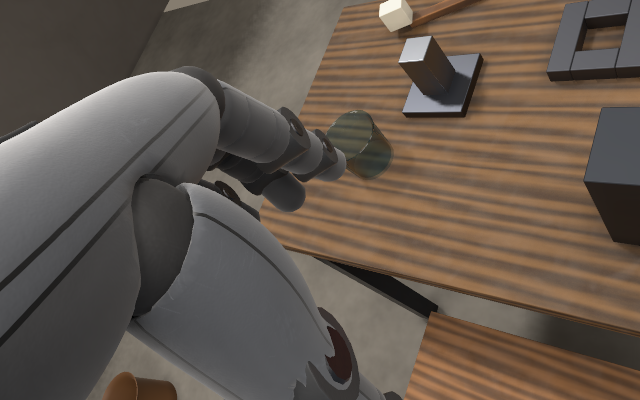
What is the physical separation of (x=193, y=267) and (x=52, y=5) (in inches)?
154.27

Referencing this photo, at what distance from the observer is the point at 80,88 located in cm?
353.1

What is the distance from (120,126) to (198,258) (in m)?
0.028

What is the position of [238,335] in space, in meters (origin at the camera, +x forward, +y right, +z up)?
(0.090, -0.014, -0.024)

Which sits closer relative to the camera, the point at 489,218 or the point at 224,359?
the point at 224,359

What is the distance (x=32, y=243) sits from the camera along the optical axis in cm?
6.3

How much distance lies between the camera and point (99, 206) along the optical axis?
7.4cm

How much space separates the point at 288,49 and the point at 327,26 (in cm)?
25.1

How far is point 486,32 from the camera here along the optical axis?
0.922 m

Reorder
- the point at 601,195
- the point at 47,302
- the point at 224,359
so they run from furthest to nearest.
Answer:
the point at 601,195 > the point at 224,359 > the point at 47,302

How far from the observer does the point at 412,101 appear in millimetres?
931

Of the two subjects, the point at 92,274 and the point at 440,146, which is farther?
the point at 440,146

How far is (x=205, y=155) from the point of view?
0.370 ft

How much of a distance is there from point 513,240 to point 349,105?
1.541 ft

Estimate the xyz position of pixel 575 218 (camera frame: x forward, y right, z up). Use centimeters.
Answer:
(69.2, 34.9, -2.5)

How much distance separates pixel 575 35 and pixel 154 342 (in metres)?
0.854

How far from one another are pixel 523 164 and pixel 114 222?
2.546ft

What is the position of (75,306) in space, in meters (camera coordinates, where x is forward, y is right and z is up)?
(0.065, -0.031, -0.014)

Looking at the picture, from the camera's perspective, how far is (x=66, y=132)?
0.274ft

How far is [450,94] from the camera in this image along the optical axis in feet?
2.904

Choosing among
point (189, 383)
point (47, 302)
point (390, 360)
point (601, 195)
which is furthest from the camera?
point (189, 383)

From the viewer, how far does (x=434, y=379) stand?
106.1 centimetres

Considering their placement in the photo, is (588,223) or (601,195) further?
(588,223)
